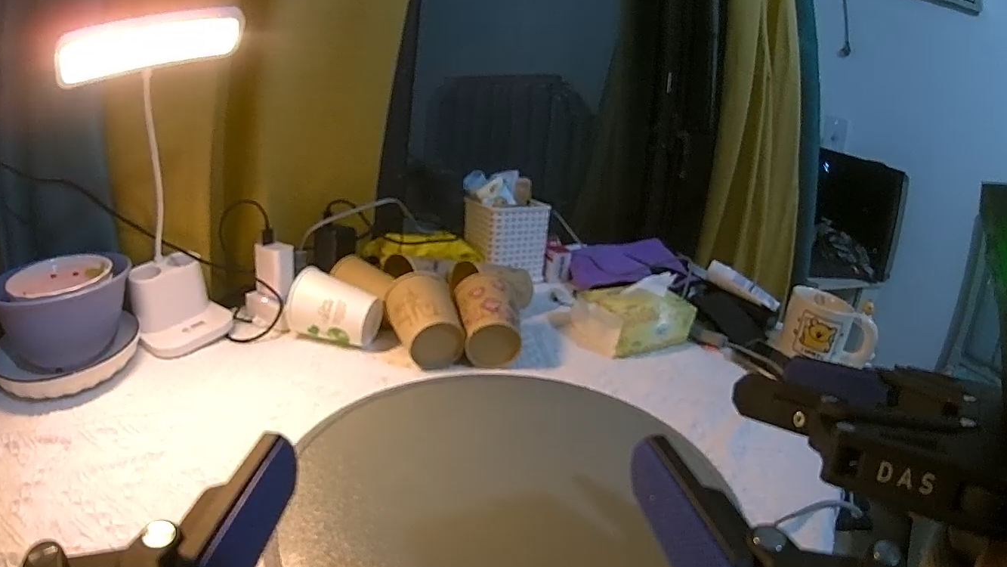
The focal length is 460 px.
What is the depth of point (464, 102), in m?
0.728
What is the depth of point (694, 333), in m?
0.513
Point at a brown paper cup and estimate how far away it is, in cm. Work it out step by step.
Pixel: (486, 297)
Endpoints: (463, 325), (518, 314)
Apparent size = sqrt((518 - 463)**2 + (325 - 314)**2) = 56 px
True size ~ 5.2 cm
Depth = focal length * true size / apparent size = 460 * 5.2 / 56 = 42.7 cm
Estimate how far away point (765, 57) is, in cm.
87.9
